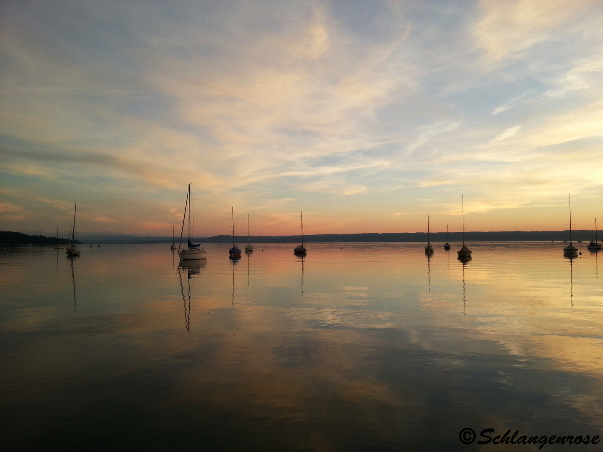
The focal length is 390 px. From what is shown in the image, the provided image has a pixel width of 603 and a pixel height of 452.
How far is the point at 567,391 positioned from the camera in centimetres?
1027

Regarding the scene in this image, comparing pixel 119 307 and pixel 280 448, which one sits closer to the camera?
pixel 280 448

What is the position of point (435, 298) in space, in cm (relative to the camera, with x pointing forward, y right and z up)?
(2623, 907, -490)

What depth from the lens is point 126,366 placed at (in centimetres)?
1262

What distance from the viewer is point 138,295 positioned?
2823cm

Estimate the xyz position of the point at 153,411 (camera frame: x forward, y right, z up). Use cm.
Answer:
(932, -357, -446)

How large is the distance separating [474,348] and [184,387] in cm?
1025

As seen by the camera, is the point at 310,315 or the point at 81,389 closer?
the point at 81,389

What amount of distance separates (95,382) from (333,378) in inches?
273

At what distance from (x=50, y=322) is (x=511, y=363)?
20.5 metres

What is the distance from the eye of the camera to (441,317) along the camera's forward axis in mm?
19828

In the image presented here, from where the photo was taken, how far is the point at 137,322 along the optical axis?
62.7 feet

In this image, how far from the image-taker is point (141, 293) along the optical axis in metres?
29.3

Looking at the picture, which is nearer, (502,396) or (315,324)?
(502,396)

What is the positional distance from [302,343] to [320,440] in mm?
7246

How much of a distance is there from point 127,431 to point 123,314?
14.3 meters

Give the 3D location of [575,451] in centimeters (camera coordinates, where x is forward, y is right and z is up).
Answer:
(763, 542, -445)

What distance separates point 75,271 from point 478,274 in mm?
48893

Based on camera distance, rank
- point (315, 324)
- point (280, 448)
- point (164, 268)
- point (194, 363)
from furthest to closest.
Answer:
point (164, 268), point (315, 324), point (194, 363), point (280, 448)

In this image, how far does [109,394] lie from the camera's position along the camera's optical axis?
33.8 feet

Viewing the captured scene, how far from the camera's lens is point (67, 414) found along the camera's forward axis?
919 centimetres

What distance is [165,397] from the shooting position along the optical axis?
33.1 feet

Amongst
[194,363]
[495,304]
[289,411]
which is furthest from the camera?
[495,304]
